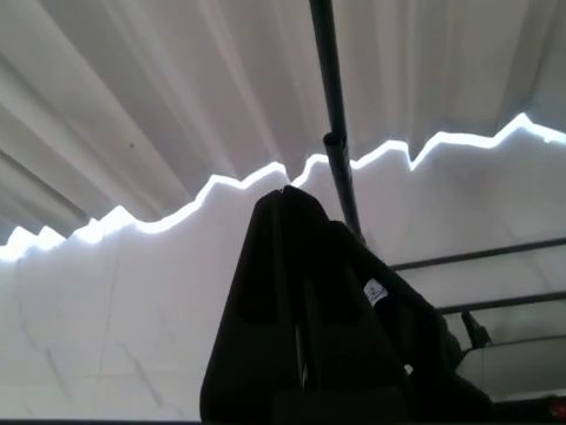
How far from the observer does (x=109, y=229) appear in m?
1.418

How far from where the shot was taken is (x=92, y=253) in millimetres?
1396

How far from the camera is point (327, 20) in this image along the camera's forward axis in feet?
1.244

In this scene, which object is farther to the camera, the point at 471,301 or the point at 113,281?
the point at 113,281

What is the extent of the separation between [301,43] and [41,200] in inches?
36.88

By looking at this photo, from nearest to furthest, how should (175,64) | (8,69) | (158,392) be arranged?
(8,69) < (175,64) < (158,392)

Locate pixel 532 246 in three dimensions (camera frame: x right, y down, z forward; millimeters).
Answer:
(685, 93, 1117)

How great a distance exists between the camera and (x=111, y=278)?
1339mm

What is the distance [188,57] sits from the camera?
3.130 feet

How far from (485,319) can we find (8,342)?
155.0 cm

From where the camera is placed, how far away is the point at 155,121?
110.6 centimetres

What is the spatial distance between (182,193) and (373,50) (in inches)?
30.18

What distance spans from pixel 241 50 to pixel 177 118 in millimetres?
312

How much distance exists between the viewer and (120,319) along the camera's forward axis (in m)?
1.266

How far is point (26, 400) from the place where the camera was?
1202mm

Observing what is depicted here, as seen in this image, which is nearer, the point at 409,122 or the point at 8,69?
the point at 8,69

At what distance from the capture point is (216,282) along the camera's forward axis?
1.253m

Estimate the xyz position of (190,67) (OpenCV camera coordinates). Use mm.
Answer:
(-241, -375, 986)

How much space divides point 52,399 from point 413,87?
149.7 cm

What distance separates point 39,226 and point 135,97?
0.645 meters

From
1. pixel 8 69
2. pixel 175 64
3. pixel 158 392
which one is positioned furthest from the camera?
pixel 158 392

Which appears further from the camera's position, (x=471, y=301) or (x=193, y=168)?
(x=193, y=168)

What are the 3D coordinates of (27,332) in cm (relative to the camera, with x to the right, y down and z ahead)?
(-91.9, 43.2, 130.4)
